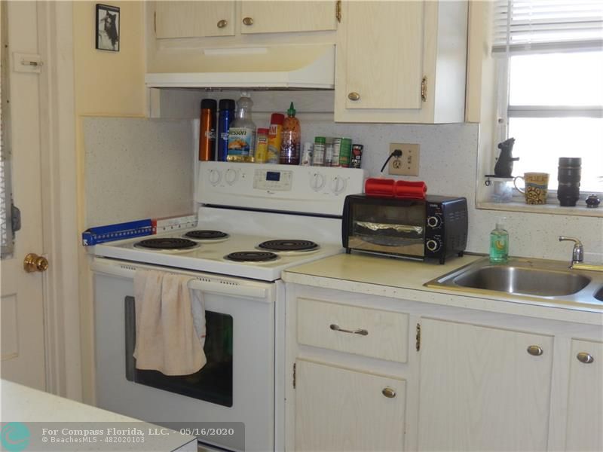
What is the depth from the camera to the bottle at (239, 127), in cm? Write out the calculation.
Edges: (243, 93), (239, 162)
Actual span across the line of sight ≈ 26.9 cm
Span in the image = √((243 - 239)² + (162 - 93)²) = 69 px
Focal length ≈ 780 px
Depth = focal length × actual span / span in the image = 780 × 26.9 / 69 = 304.1 cm
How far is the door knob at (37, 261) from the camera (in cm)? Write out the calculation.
Edges: (23, 262), (48, 262)
Actual span across the line of sight ≈ 8.6 cm
Span in the image = 48 - 23 = 25 px
Depth = focal length × actual span / span in the image = 780 × 8.6 / 25 = 268.3 cm
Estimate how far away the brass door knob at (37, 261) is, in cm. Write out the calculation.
Edges: (23, 263), (48, 262)
Actual span across the line of sight ≈ 8.6 cm
Span in the image = √((48 - 23)² + (263 - 262)²) = 25 px
Depth = focal length × actual span / span in the image = 780 × 8.6 / 25 = 268.3 cm
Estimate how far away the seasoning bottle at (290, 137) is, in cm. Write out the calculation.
Edges: (292, 102), (289, 164)
Actual span across the line of sight ≈ 23.6 cm
Span in the image = √((292 - 289)² + (164 - 102)²) = 62 px
Depth = focal length × actual span / span in the image = 780 × 23.6 / 62 = 296.9 cm
